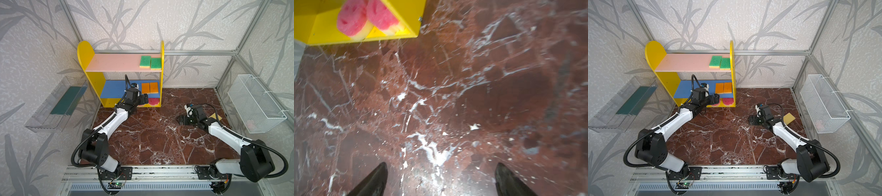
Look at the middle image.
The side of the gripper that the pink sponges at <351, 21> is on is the left.
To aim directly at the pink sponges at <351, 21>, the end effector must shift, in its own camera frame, up.
